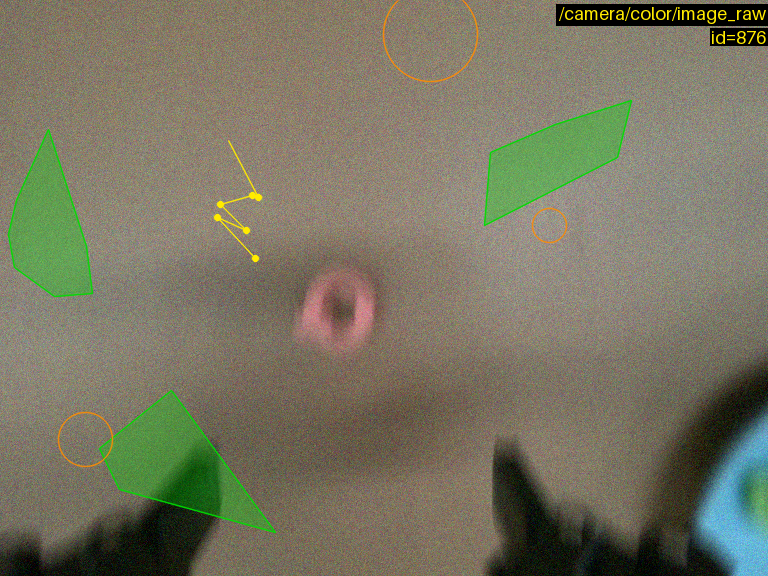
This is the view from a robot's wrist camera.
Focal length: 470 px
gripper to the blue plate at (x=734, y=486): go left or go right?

right

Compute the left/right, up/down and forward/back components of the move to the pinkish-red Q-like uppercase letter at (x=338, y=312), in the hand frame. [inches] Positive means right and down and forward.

-0.5, -1.6, 2.6

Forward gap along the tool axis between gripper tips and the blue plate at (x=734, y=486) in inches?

1.7

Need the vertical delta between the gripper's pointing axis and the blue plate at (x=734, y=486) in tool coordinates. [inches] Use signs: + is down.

1.4

